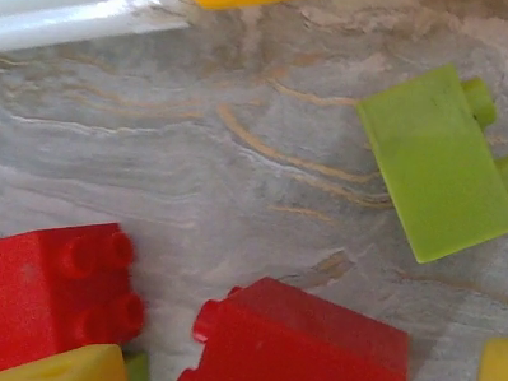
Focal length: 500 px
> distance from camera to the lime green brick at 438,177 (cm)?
Roughly 8.8 cm from the viewpoint.
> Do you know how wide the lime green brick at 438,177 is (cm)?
I'd put it at 1.9 cm.
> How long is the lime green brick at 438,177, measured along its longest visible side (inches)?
That's around 1.2 in.
